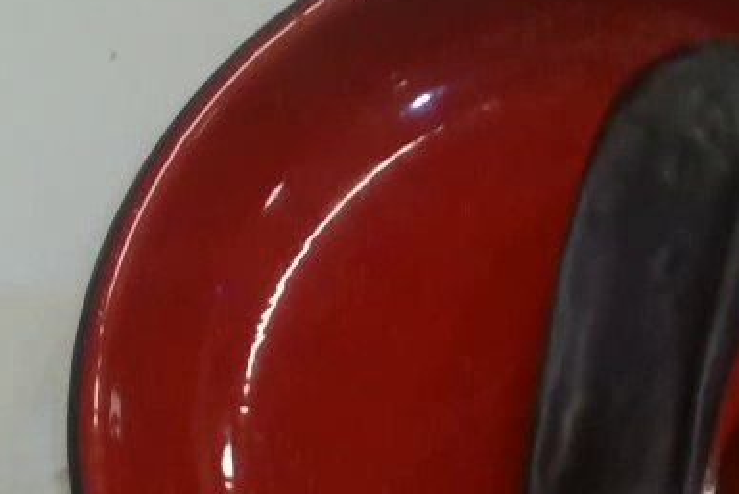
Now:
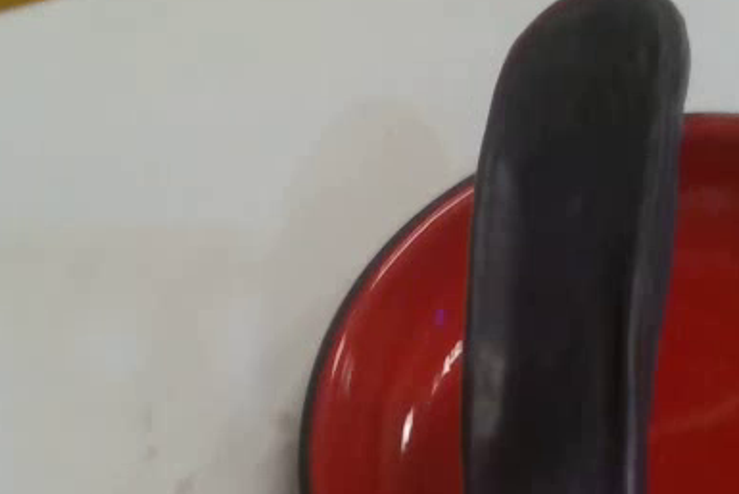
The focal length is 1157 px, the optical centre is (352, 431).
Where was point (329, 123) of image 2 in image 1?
[30, 83]
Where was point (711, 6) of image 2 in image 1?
out of view
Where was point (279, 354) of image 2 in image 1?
[41, 397]
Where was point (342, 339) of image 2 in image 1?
[96, 355]
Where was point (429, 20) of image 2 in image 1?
out of view
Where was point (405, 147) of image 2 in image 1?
[134, 82]
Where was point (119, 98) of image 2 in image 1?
out of view
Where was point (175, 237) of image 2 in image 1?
out of view
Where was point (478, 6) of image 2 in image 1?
out of view
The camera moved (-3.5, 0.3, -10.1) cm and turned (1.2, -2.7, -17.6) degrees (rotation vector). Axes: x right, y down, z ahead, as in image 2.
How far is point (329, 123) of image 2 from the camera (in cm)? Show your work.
Match in image 1: (30, 83)
Lens distortion: small
Without the rotation = (30, 83) rotated by (-1.2, 2.7, 17.6) degrees = (203, 41)
Shift in x = 203 - 329 = -126 px
Pixels from centre = 203 - 352 = -149 px
Depth = (focal length × move right - pixels from centre × move ahead) / shift = (1157 × (-3.5) - (-149) × (-10.1)) / (-126) = (-4049.5 - 1504.9) / (-126) = -5554.4 / (-126) = 44.1 cm
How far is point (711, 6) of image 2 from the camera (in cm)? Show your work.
Match in image 1: out of view, so can't triangulate
Depth by eye ≈ 45.7 cm
